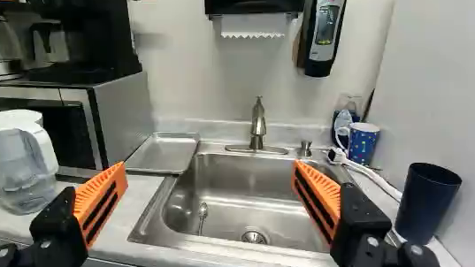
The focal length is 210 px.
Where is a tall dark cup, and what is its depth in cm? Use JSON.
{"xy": [432, 185], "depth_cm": 41.2}
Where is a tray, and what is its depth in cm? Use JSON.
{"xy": [166, 153], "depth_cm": 85.3}
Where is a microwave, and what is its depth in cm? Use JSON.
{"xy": [97, 123], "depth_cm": 60.1}
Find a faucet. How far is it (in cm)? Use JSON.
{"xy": [258, 118], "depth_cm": 66.9}
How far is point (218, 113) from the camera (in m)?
0.974
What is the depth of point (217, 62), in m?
0.894
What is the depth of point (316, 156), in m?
0.832
